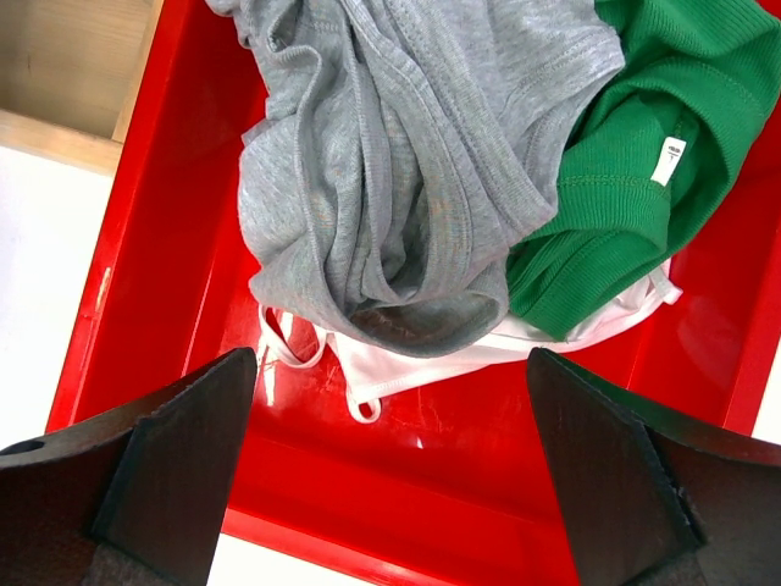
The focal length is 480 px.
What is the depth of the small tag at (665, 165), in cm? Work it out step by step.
Actual size: about 1.8 cm
Edge pixels: (658, 181), (677, 139)
Apparent size = sqrt((677 - 658)^2 + (181 - 139)^2) = 46 px
Distance = focal length * actual size / apparent size = 480 * 1.8 / 46 = 18.8 cm
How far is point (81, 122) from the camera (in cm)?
29.4
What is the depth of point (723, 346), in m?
0.20
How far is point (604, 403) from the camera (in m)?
0.10
